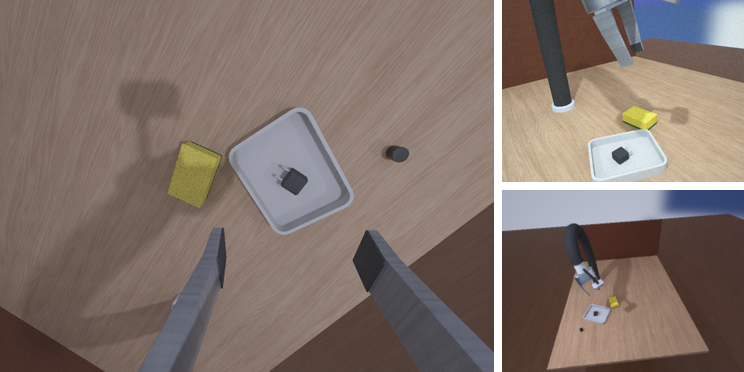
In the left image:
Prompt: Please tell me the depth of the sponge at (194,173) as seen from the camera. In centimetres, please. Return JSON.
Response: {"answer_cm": 35.2}

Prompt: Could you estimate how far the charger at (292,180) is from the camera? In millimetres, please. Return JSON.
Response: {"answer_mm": 340}

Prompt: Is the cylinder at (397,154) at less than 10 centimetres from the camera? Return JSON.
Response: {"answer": false}

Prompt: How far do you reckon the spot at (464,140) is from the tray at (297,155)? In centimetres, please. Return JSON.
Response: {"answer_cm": 23.5}

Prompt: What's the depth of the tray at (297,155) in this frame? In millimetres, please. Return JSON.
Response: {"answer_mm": 349}

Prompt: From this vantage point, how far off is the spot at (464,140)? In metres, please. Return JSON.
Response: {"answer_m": 0.309}

